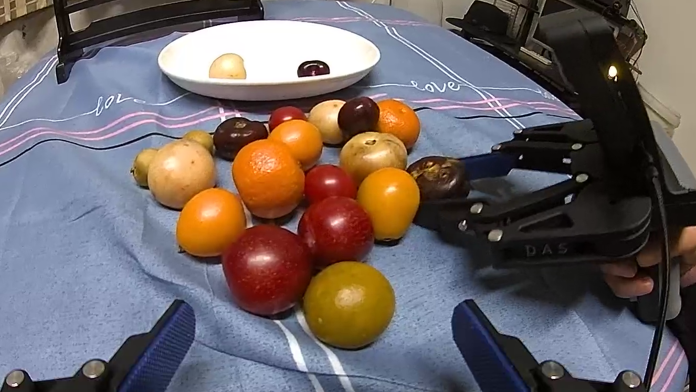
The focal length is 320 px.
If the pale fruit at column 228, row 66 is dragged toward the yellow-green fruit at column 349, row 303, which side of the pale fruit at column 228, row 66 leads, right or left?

Right

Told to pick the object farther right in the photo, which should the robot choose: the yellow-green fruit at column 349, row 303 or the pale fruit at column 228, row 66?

The yellow-green fruit

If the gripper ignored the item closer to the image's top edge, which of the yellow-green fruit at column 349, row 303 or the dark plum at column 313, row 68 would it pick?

The yellow-green fruit

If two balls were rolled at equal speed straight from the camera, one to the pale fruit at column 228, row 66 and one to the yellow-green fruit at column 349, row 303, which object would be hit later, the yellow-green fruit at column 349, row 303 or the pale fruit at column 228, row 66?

The pale fruit

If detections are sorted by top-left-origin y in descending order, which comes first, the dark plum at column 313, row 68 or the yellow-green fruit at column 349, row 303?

The yellow-green fruit

